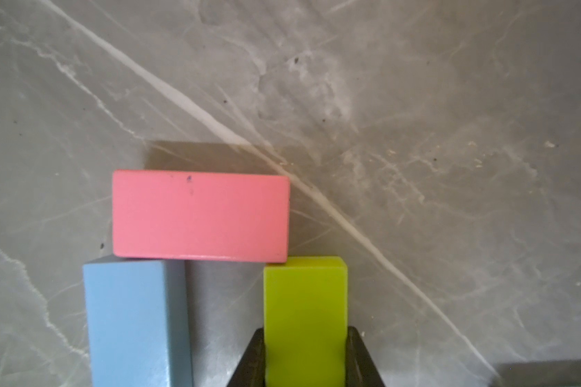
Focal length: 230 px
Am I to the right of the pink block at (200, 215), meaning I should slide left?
Yes
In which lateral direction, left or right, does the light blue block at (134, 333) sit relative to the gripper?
Left
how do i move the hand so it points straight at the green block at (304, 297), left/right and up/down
1 mm to the right, 27 mm up
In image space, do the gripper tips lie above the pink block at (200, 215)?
No
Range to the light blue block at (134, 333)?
83 mm
